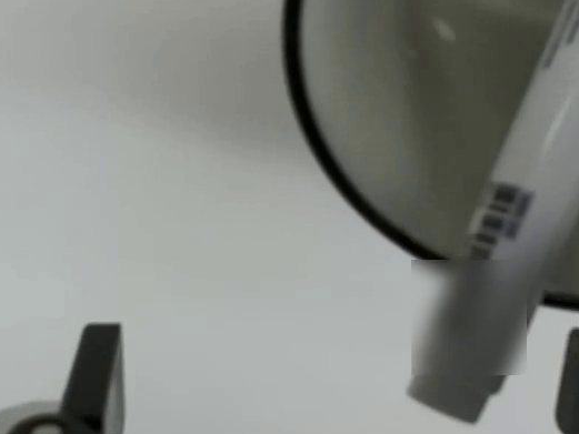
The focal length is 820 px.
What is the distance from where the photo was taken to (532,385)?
305 millimetres

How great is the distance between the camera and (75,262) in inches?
12.67

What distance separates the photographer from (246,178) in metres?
0.267

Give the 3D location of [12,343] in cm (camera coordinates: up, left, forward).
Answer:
(-6.1, 13.3, 37.9)

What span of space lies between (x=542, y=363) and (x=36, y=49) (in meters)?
0.202

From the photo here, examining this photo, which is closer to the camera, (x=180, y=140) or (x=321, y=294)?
(x=180, y=140)

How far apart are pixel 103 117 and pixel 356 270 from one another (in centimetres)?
10.0

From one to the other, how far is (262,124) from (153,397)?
0.183 meters

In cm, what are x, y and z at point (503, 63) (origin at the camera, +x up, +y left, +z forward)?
(3.5, -4.9, 19.7)

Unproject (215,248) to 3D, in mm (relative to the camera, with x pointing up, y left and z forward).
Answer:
(-11, 27, 296)

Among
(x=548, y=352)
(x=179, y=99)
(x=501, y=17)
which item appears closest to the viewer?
(x=501, y=17)

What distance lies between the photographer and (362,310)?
0.982ft

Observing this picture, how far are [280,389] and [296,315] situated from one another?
5.3 centimetres

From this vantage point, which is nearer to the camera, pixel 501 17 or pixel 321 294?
pixel 501 17

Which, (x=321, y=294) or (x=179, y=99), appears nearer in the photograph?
(x=179, y=99)

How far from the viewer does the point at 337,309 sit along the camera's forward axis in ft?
0.990

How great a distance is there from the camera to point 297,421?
0.364 meters

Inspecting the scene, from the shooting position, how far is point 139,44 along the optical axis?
0.240 m

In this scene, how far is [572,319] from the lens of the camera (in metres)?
0.275

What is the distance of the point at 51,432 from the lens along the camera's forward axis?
11.1 cm

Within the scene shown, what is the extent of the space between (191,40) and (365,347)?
0.141m

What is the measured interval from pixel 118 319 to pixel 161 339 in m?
0.021

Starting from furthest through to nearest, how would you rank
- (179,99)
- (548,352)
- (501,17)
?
(548,352) → (179,99) → (501,17)
